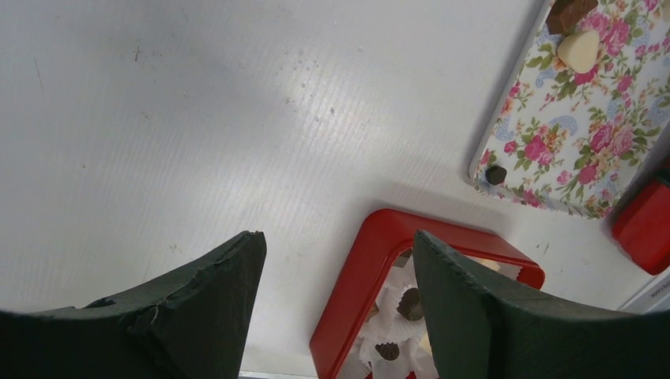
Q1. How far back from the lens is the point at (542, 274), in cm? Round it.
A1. 33 centimeters.

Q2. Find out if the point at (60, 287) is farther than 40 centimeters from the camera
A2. Nope.

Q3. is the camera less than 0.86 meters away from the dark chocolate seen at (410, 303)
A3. Yep.

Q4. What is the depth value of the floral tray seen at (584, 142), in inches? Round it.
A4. 14 inches.

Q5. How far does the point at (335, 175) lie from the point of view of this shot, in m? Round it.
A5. 0.29 meters.

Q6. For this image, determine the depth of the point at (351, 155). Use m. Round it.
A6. 0.28 meters.

